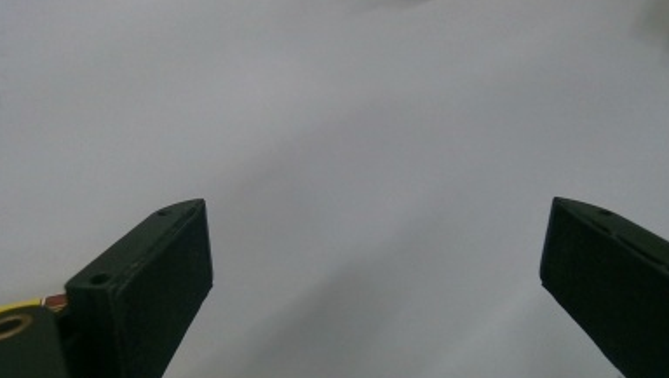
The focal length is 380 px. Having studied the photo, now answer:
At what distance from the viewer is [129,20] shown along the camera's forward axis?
0.821ft

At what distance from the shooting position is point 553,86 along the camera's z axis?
0.674ft

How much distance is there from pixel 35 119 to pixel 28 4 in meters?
0.12

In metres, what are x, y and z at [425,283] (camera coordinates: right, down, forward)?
(0.036, 0.037, 0.147)

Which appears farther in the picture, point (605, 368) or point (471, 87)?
point (471, 87)

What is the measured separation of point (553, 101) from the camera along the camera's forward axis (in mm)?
199

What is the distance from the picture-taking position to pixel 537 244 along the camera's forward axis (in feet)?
0.51

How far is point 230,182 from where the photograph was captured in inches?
6.92

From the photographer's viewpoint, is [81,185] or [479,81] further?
[479,81]

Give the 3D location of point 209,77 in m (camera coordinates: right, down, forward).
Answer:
(-0.071, -0.064, 0.216)

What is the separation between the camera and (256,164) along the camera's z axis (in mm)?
181

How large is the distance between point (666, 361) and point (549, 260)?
32 mm

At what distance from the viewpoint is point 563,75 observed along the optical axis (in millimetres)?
210

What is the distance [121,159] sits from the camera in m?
0.18

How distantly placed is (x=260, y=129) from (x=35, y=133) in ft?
0.39

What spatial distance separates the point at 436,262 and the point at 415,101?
0.298 feet

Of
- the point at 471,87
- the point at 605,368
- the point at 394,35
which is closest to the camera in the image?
the point at 605,368

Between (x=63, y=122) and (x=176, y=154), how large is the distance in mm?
70

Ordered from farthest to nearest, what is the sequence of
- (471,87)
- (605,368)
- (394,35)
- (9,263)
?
1. (394,35)
2. (471,87)
3. (9,263)
4. (605,368)

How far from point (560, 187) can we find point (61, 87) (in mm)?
268

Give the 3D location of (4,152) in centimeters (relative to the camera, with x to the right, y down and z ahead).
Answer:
(-16.6, -1.8, 18.9)

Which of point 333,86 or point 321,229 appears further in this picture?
point 333,86

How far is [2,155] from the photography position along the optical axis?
0.617 feet
